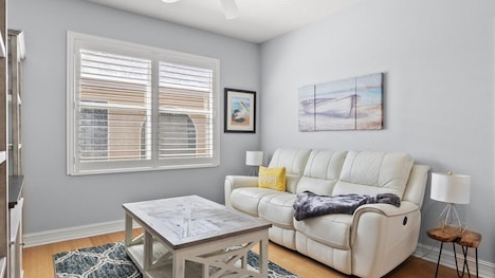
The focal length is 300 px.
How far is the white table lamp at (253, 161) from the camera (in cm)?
450.8
